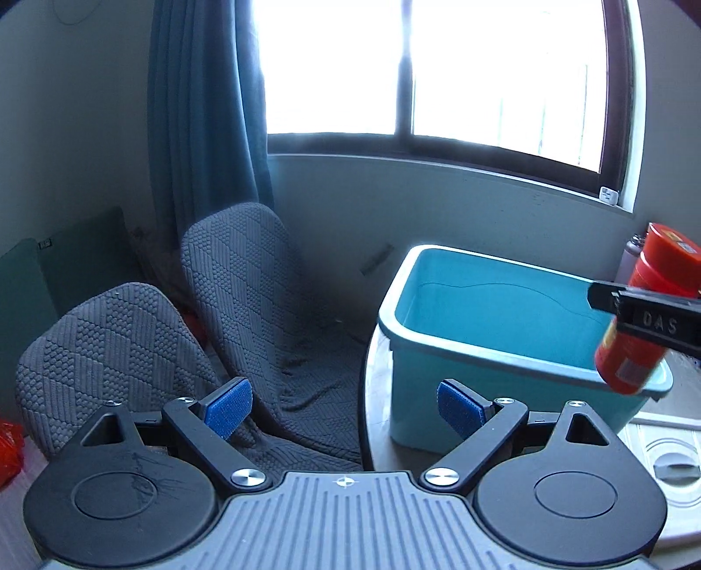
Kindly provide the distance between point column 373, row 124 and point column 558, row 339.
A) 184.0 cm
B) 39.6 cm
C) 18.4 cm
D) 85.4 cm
D)
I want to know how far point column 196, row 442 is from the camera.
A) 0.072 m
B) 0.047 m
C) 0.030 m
A)
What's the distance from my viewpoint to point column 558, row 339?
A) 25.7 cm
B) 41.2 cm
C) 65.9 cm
B)
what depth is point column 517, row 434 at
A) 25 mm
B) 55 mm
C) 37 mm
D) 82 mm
D)
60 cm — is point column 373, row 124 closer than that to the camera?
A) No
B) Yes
A)
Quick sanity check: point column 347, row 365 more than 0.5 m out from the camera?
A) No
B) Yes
B)
